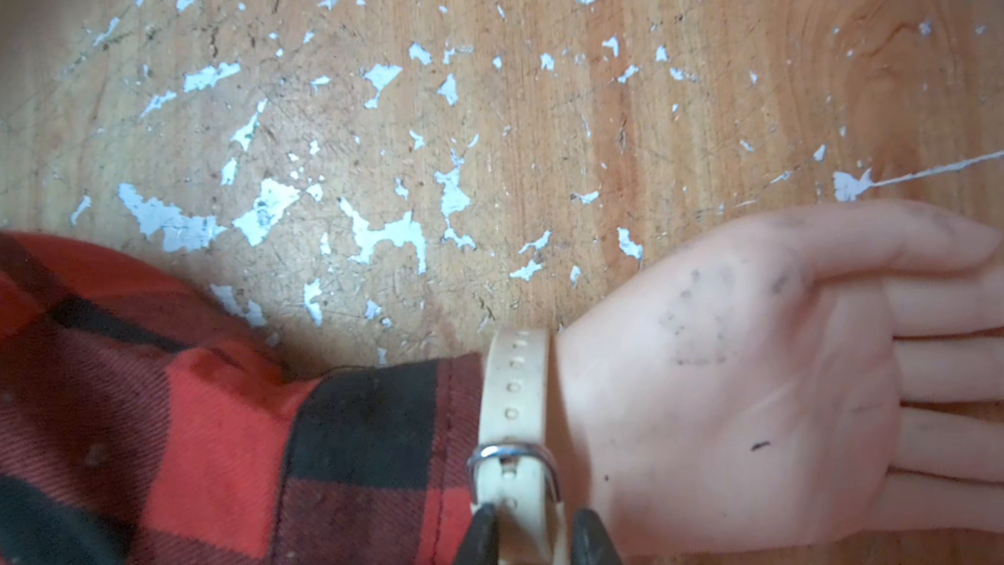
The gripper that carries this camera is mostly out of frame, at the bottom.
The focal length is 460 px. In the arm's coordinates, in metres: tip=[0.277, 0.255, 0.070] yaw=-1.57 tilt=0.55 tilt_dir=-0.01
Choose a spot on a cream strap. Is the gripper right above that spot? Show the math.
Cream strap: pixel (514, 469)
Spot straight below the gripper: (537, 541)
Error right in the picture ≈ -0.005 m
Error up in the picture ≈ 0.014 m
Picture right, in the arm's axes = (cos(yaw), sin(yaw)) = (cos(-1.57), sin(-1.57)) = (0.001, -1.000)
Picture up, in the arm's axes = (-sin(yaw), cos(yaw)) = (1.000, 0.001)
Move = error right * picture right + error up * picture up = -0.005 * (0.001, -1.000) + 0.014 * (1.000, 0.001) = (0.014, 0.005) m
Target = tip + move = (0.277, 0.255) + (0.014, 0.005) = (0.291, 0.260) m
Distance to move = sqrt(0.014^2 + 0.005^2) = 0.015 m
Lined up (within 0.02 m)? 0.015 < 0.02, so yes
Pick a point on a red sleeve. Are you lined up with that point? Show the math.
Red sleeve: pixel (164, 498)
Spot straight below the gripper: (537, 541)
Error right in the picture ≈ -0.077 m
Error up in the picture ≈ 0.007 m
Picture right, in the arm's axes = (cos(yaw), sin(yaw)) = (cos(-1.57), sin(-1.57)) = (0.001, -1.000)
Picture up, in the arm's axes = (-sin(yaw), cos(yaw)) = (1.000, 0.001)
Move = error right * picture right + error up * picture up = -0.077 * (0.001, -1.000) + 0.007 * (1.000, 0.001) = (0.007, 0.077) m
Target = tip + move = (0.277, 0.255) + (0.007, 0.077) = (0.284, 0.332) m
Distance to move = sqrt(0.007^2 + 0.077^2) = 0.077 m
Lined up (within 0.02 m)? 0.077 >= 0.02, so no
